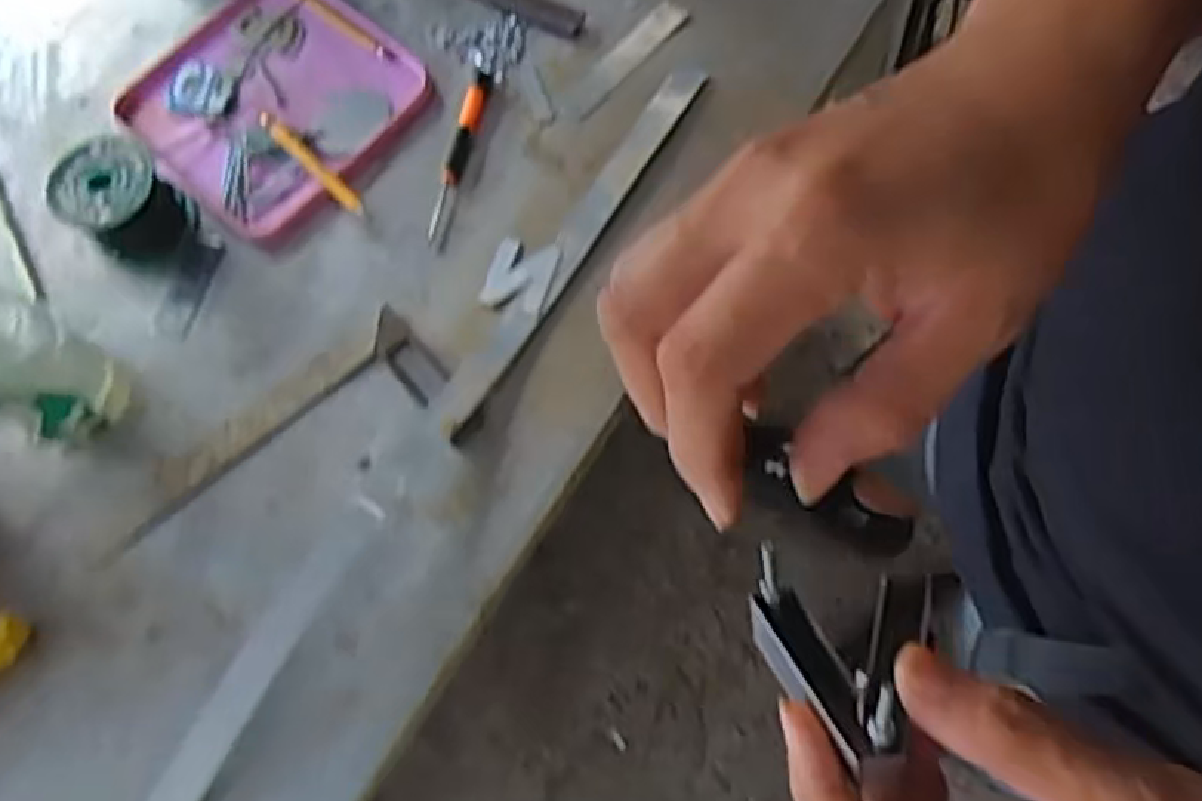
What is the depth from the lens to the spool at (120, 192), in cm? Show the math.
Edges: (68, 151), (173, 257)
Actual size parallel to the image plane ~ 10.3 cm
Size in the image = sqrt((173 - 68)**2 + (257 - 151)**2) = 149 px
Focal length ~ 1030 px
Distance = focal length * actual size / size in the image = 1030 * 10.3 / 149 = 71.2 cm
